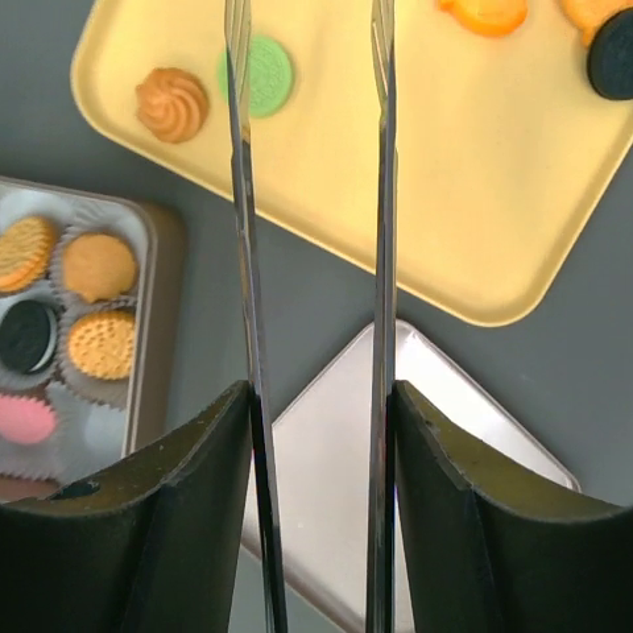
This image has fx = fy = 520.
**Question:** If the robot picked up the orange swirl, would it need to carry it left or right to reach the tray at (493,185)?
**Answer:** Right

**Question:** Compared with 1.9 cm, is the orange swirl wider? Reply YES or NO.
**Answer:** YES

